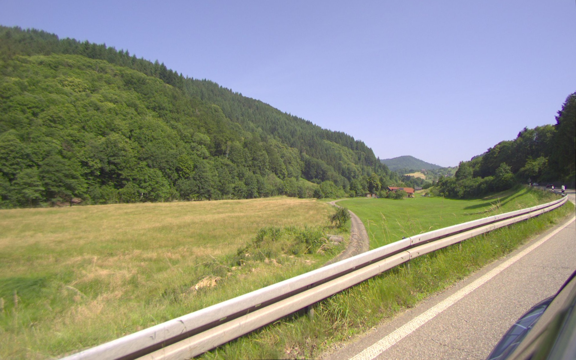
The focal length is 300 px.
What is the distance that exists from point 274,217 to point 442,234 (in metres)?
38.2

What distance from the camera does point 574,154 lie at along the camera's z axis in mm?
78250

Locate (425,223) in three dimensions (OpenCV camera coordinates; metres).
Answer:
(29.87, 9.57, 62.79)

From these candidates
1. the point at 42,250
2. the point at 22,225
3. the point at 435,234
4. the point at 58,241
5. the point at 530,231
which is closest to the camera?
the point at 530,231

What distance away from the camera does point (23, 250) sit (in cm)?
3339

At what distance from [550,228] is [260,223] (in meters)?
55.8

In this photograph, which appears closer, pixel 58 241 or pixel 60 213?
pixel 58 241

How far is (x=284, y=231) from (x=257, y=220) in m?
31.7

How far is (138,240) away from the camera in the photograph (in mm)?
41247

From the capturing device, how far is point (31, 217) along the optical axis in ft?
206

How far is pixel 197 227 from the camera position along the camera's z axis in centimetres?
5287

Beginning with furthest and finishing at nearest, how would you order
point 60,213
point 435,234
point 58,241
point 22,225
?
point 60,213, point 22,225, point 435,234, point 58,241

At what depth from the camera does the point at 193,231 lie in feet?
162

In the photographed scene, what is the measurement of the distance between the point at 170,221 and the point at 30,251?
83.9 ft

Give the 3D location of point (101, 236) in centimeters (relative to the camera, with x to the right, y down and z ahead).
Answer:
(-2576, 811, 4203)

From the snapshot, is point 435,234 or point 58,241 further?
point 435,234

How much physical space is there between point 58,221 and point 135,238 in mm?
27893

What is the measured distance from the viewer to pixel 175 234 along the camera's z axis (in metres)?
47.0

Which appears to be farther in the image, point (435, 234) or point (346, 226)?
point (346, 226)

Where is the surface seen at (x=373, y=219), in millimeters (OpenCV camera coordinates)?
(23609, 10991, 78947)

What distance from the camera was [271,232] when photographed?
33170 mm

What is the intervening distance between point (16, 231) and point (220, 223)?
108 feet

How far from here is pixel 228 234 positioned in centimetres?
5168
